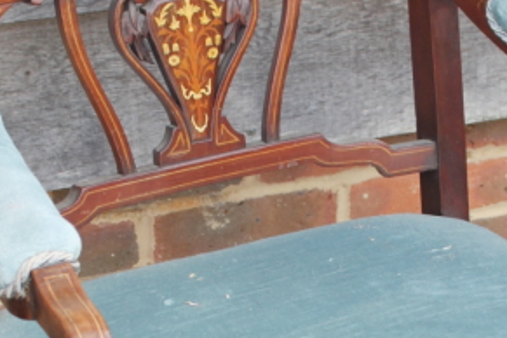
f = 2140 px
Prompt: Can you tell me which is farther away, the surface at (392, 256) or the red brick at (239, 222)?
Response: That's the red brick at (239, 222).

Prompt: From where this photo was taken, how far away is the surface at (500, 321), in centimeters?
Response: Somewhere near 159.7cm.

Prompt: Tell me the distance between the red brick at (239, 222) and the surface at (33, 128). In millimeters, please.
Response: Around 274mm, point to point.

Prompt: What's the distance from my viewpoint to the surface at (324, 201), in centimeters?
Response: 218.7cm or so.

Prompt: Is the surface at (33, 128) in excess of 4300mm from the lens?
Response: no

